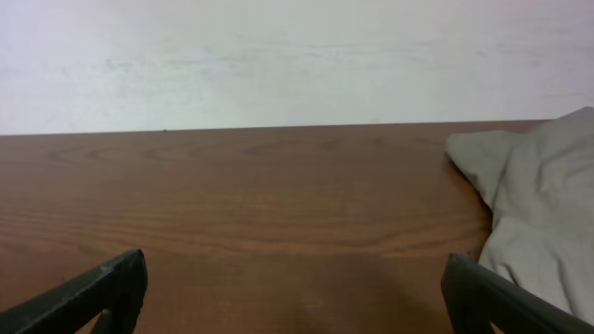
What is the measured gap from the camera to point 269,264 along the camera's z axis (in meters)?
0.31

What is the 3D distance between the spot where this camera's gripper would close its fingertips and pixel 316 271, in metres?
0.22

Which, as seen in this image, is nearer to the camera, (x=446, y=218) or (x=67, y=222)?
(x=446, y=218)

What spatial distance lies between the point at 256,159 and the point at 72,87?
431mm

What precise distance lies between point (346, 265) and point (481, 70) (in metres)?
0.46

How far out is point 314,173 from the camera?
0.46 metres

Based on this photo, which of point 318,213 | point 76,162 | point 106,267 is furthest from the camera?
point 76,162

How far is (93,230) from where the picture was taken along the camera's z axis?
1.239ft

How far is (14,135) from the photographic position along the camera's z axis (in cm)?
67.2

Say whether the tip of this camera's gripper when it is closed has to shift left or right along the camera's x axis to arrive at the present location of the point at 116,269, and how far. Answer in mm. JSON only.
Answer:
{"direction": "left", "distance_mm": 48}

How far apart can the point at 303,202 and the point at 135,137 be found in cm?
42.2

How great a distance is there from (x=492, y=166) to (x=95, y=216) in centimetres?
53.2

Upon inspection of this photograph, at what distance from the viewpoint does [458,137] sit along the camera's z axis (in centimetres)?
47.4

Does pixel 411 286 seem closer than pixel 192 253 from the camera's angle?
Yes

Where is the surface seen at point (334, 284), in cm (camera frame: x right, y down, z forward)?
(3.9, 11.3, 28.7)

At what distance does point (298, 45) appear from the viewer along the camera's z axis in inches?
21.32

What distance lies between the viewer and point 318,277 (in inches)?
11.61

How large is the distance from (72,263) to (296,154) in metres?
0.34

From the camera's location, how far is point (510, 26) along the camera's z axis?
0.50 meters

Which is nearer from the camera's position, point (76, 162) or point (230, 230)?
point (230, 230)

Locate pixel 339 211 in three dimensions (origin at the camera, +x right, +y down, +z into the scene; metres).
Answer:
(0.057, 0.058, 0.380)

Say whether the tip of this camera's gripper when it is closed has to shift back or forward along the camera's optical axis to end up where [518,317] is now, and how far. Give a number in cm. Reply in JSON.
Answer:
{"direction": "back", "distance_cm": 3.1}

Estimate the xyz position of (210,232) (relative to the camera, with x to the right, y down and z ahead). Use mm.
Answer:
(-101, 80, 362)

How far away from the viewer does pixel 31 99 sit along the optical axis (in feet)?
2.08

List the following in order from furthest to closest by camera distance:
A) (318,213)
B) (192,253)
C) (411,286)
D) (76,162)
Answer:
(76,162) > (318,213) > (192,253) > (411,286)

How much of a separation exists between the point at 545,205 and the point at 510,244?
0.07 m

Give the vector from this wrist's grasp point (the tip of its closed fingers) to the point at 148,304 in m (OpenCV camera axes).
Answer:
(-0.136, 0.095, 0.185)
